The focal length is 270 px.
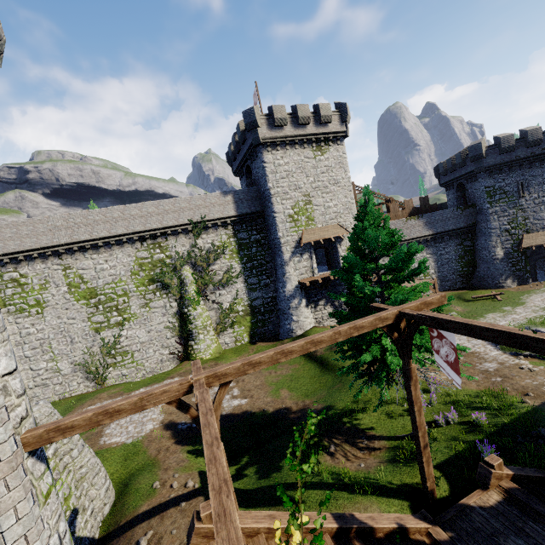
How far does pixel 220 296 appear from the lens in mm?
28734

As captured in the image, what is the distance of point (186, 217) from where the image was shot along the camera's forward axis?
26969 millimetres

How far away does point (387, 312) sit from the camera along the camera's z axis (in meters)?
8.16

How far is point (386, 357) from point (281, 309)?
1899cm

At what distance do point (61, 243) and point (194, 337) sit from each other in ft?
46.9

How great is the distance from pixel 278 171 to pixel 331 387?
2021cm

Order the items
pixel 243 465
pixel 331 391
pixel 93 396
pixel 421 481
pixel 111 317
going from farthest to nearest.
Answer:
pixel 111 317 > pixel 93 396 > pixel 331 391 > pixel 243 465 > pixel 421 481

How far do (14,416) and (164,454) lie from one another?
11.7 meters

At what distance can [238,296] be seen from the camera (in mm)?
29312

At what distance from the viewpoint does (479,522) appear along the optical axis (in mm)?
7055

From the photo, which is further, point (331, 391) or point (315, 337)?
point (331, 391)

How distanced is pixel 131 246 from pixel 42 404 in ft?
56.4

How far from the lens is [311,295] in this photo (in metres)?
29.2

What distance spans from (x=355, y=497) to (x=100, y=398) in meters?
21.3

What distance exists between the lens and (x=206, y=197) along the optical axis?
27.5 m

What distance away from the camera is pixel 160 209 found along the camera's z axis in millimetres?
26188

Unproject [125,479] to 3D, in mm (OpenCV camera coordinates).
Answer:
(-7412, 10420, 13750)

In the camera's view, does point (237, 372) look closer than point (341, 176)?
Yes

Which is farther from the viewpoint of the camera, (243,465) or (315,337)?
(243,465)

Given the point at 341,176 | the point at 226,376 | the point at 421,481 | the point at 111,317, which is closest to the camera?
the point at 226,376

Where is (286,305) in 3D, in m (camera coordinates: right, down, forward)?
(1.44, 3.36, 27.92)

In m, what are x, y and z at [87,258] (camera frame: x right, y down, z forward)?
(-16.84, -1.28, 24.78)

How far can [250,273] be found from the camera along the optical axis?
29703 mm
